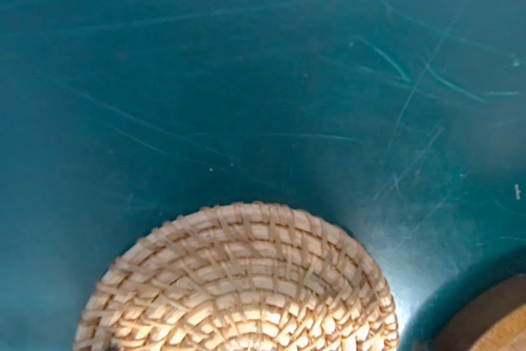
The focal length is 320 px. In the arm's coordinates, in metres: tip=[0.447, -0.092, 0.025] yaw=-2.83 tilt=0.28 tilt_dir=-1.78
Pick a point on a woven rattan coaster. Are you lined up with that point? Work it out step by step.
Woven rattan coaster: pixel (245, 305)
Going straight down, the gripper lands at: (267, 330)
Offset right in the picture ≈ -0.007 m
Offset up in the picture ≈ 0.008 m
Picture right, in the arm's axes = (cos(yaw), sin(yaw)) = (cos(-2.83), sin(-2.83)) = (-0.952, -0.307)
Picture up, in the arm's axes = (-sin(yaw), cos(yaw)) = (0.307, -0.952)
Move = offset right × picture right + offset up × picture up = -0.007 × (-0.952, -0.307) + 0.008 × (0.307, -0.952) = (0.009, -0.005) m
New position = tip + move = (0.447, -0.092) + (0.009, -0.005) = (0.456, -0.097) m
Distance to move = √(0.009² + (-0.005)²) = 0.010 m
Lined up (within 0.02 m)? 0.010 < 0.02, so yes
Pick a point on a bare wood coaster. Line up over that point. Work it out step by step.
Bare wood coaster: pixel (525, 342)
Going straight down, the gripper lands at: (267, 330)
Offset right in the picture ≈ 0.091 m
Offset up in the picture ≈ -0.014 m
Picture right, in the arm's axes = (cos(yaw), sin(yaw)) = (cos(-2.83), sin(-2.83)) = (-0.952, -0.307)
Picture up, in the arm's axes = (-sin(yaw), cos(yaw)) = (0.307, -0.952)
Move = offset right × picture right + offset up × picture up = 0.091 × (-0.952, -0.307) + (-0.014) × (0.307, -0.952) = (-0.091, -0.015) m
New position = tip + move = (0.447, -0.092) + (-0.091, -0.015) = (0.356, -0.107) m
Distance to move = √((-0.091)² + (-0.015)²) = 0.092 m
Already lined up (within 0.02 m)? 0.092 ≥ 0.02, so no
